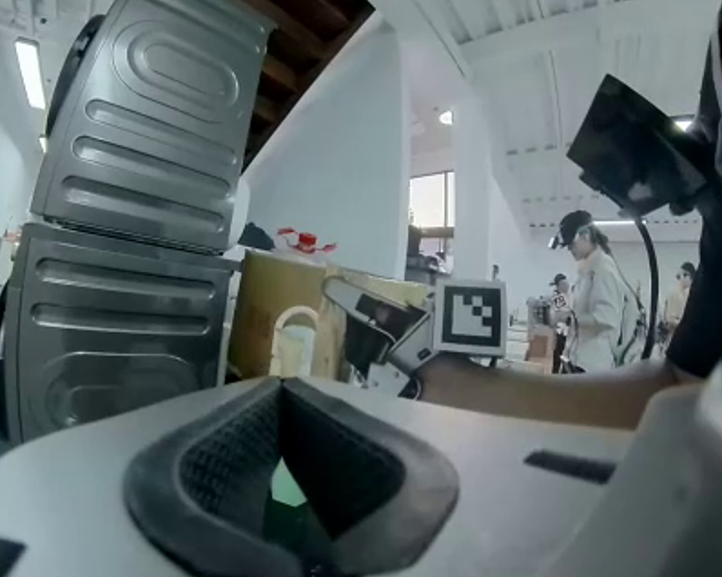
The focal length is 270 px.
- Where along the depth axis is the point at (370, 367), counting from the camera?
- approximately 11.0 inches
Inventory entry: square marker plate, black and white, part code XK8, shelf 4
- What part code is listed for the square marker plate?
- XK8
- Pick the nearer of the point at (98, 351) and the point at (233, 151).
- the point at (98, 351)
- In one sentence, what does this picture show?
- It shows a gripper's-eye view of a bright indoor workspace with stacked grey metal units, a cardboard box, a black-and-white square marker and several people.
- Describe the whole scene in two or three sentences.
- A wrist or gripper camera looks out over a pale gripper body with dark textured fingers in a bright, white-walled room. Two grey metal units with embossed panels are stacked on the left, with a cardboard box beside them. On the right are a person's bare arm and a dark screen-like device, and people wearing caps stand in the background.
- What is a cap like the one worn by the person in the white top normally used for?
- Covering the head and shading the eyes
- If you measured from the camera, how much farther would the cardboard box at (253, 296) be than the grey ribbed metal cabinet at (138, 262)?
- approximately 18.9 inches
